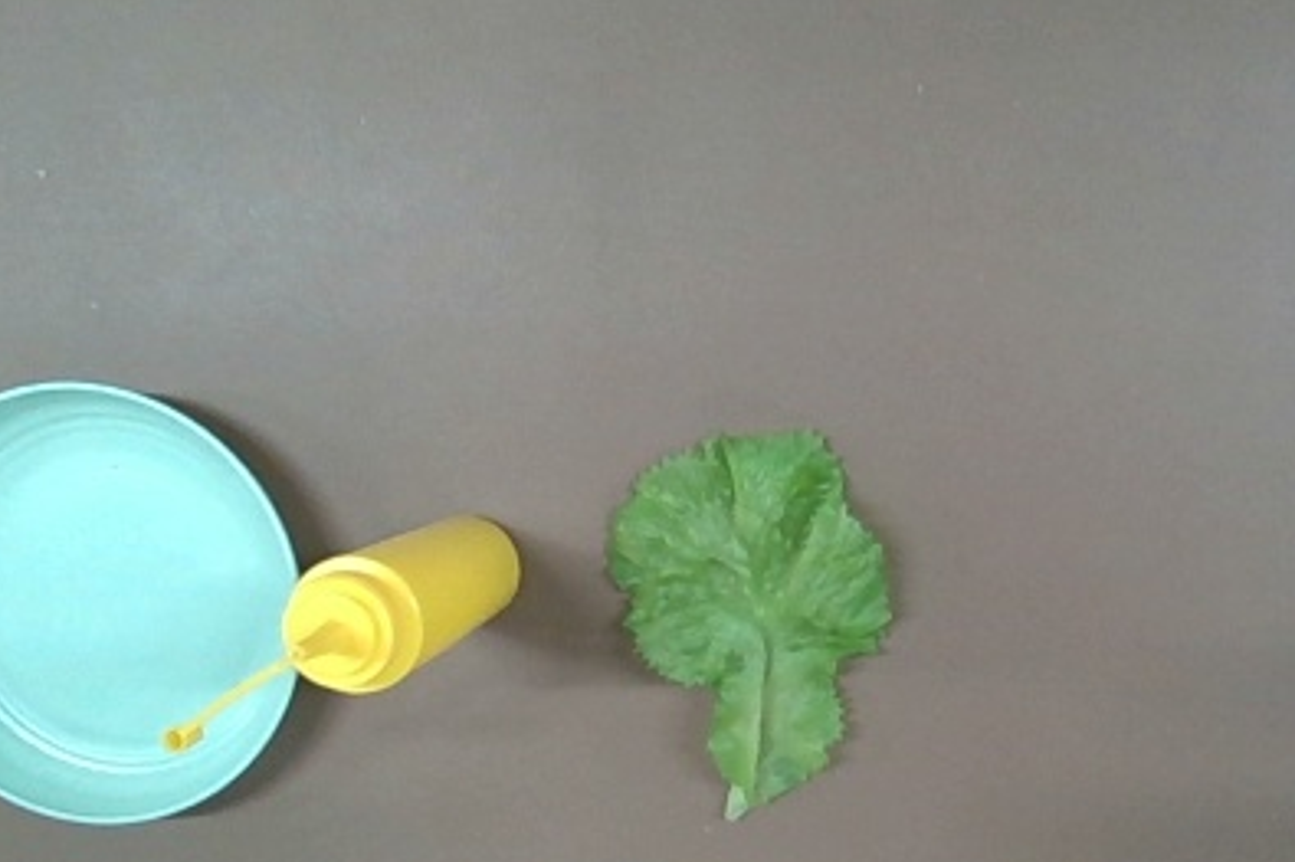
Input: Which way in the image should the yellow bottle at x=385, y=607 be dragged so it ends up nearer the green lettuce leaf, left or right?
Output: right
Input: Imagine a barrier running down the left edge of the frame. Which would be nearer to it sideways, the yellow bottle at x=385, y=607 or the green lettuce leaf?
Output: the yellow bottle
